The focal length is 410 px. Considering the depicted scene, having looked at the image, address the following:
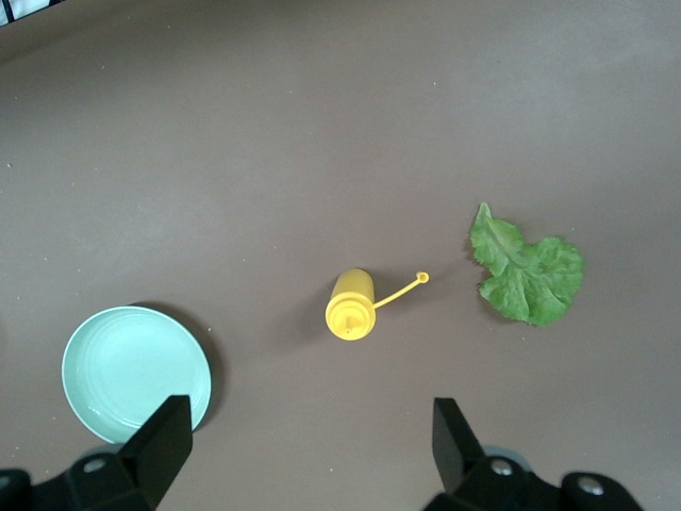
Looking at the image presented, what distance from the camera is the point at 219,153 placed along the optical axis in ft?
1.678

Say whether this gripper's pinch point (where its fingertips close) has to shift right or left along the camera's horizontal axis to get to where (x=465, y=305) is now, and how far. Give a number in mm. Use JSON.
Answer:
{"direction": "right", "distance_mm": 167}

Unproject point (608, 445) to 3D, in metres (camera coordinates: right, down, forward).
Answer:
(0.352, 0.250, 0.542)

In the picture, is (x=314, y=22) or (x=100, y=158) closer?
(x=314, y=22)

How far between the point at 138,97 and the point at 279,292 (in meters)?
0.298

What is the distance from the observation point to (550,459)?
0.549m

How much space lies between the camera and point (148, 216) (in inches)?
20.75

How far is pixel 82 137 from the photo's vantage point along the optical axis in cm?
51.7

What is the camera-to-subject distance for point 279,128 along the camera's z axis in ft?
1.652

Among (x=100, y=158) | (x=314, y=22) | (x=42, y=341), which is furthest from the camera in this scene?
(x=42, y=341)

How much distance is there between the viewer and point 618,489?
95mm

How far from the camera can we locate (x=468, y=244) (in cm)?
51.3

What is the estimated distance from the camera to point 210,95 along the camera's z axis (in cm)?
50.2

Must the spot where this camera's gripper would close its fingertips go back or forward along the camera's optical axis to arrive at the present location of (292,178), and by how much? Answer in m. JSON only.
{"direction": "forward", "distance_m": 0.348}

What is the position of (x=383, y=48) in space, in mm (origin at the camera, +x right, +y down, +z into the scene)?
(48, -247, 485)

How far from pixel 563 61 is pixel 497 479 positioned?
0.521 m

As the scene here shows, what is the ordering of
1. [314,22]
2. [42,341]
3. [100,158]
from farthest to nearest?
1. [42,341]
2. [100,158]
3. [314,22]

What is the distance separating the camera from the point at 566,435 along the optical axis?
1.781 feet

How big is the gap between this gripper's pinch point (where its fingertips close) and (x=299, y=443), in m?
0.447

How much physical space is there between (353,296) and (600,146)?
35.7cm

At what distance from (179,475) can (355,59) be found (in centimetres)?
60.5

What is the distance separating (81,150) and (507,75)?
1.750 ft

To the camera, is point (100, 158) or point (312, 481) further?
point (312, 481)

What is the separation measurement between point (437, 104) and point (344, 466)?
0.490 metres

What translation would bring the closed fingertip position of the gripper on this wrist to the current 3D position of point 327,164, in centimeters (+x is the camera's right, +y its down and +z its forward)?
(-0.9, -17.4, 34.3)

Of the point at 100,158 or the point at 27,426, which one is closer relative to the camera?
the point at 100,158

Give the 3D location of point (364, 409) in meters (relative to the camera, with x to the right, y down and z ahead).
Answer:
(0.028, 0.204, 0.551)
